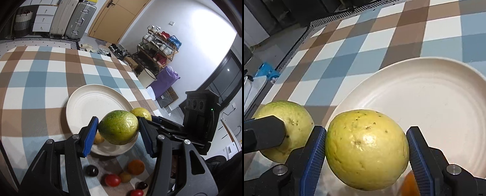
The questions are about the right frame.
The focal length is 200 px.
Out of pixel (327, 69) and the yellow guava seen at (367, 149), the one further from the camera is pixel (327, 69).
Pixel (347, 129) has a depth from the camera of 4.2 inches.
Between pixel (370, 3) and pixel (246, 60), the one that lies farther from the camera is pixel (370, 3).
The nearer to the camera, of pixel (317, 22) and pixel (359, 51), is pixel (359, 51).
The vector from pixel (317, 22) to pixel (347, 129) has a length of 93.5 inches.
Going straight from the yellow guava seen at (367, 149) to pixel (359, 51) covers 12.4 inches.
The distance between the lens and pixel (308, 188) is 3.0 inches.
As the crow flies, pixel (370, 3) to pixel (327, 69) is 67.6 inches.
